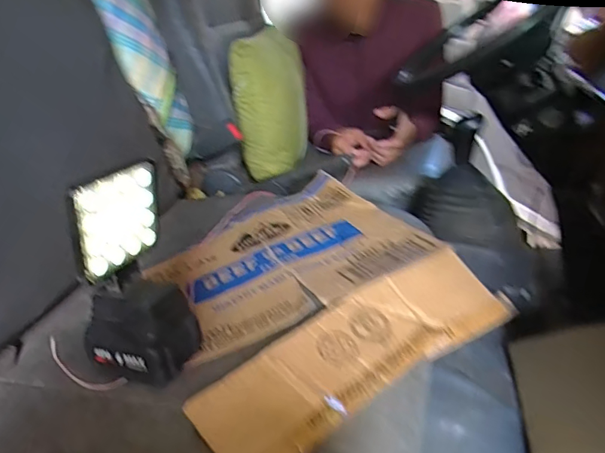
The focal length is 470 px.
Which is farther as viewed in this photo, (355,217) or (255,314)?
(355,217)

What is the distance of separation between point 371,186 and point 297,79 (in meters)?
0.351

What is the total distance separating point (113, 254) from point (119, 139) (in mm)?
446

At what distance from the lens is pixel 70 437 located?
0.439 meters

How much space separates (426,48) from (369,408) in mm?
978

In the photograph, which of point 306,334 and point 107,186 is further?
point 306,334

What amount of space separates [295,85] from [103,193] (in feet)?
2.547

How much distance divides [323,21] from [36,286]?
116.7 cm

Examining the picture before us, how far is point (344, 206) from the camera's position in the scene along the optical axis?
2.546 feet

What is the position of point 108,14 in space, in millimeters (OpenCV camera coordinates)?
(-352, -384, 842)

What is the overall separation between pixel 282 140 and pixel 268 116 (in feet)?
0.277

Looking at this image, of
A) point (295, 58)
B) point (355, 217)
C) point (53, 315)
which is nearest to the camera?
point (53, 315)

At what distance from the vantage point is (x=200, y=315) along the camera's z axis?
2.000 ft

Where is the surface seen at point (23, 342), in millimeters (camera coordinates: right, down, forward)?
(-360, 150, 597)

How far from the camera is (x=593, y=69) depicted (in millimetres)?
1058

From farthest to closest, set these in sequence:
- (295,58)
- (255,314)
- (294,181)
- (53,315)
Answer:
(295,58) > (294,181) > (53,315) > (255,314)

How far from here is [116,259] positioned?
0.467 meters

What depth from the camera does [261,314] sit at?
0.574m

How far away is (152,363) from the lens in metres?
0.477

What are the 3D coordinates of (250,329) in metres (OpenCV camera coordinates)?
(-0.062, 0.123, 0.559)

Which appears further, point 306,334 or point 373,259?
point 373,259

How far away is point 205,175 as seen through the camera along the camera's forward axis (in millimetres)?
1072

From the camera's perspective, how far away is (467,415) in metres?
0.623
